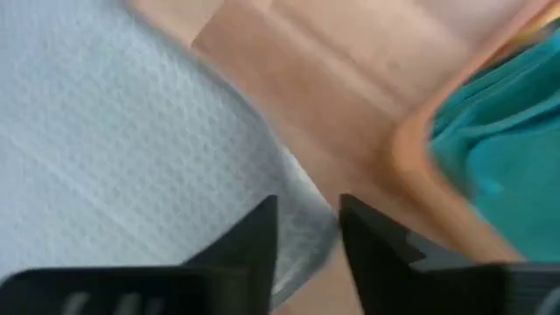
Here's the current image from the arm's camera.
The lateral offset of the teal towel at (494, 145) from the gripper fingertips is 73 millimetres right.
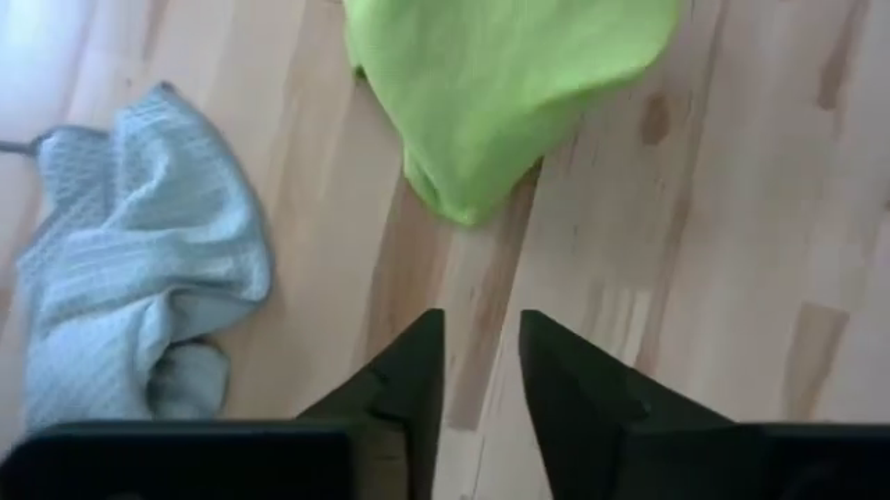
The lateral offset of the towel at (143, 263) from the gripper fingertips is 184 millimetres left.
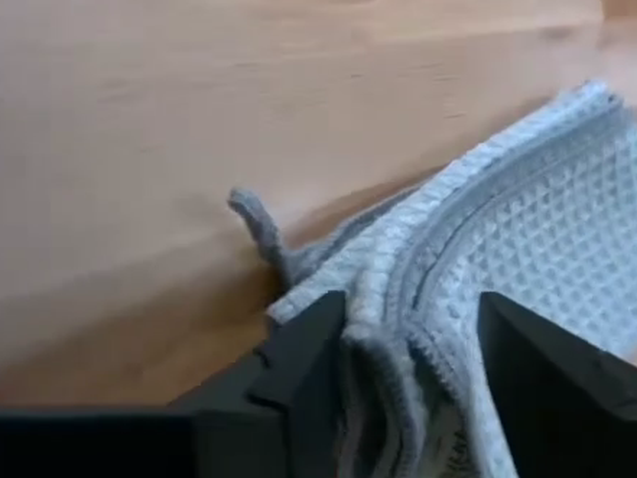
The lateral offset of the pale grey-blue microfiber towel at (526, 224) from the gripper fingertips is 43 millimetres right.
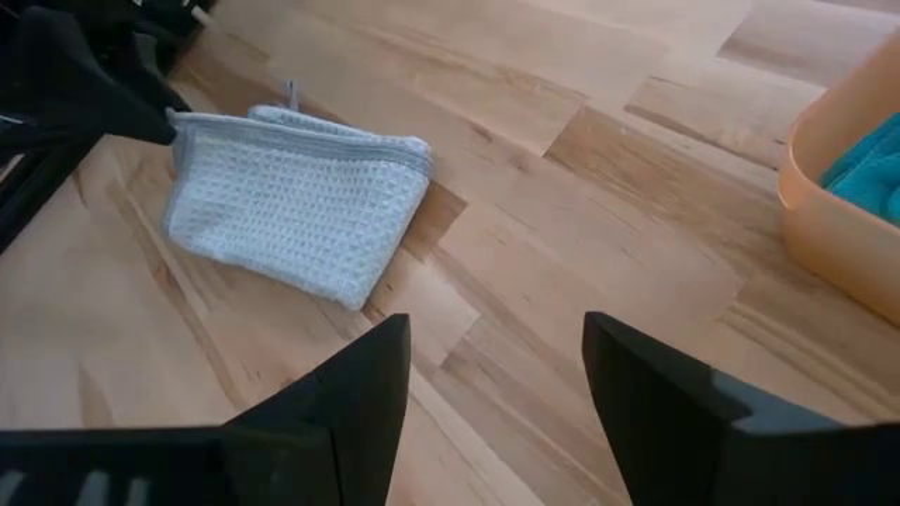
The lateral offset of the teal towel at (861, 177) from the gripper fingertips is 119 millimetres right.
